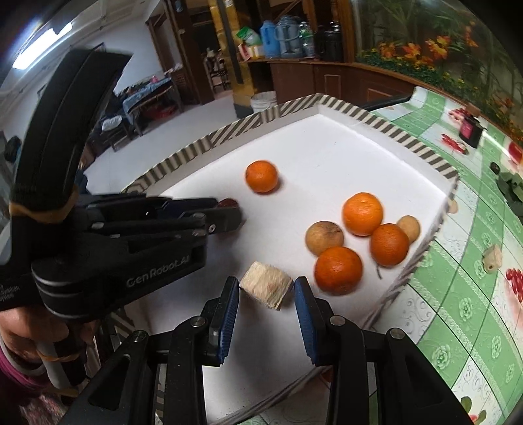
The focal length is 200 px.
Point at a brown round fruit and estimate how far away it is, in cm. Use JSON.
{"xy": [324, 235], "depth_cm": 13.0}
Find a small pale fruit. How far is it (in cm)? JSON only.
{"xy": [407, 223], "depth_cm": 12.9}
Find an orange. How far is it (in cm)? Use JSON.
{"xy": [362, 214], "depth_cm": 13.3}
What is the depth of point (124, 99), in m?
2.335
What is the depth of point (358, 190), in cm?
17.6
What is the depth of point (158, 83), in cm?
242.1
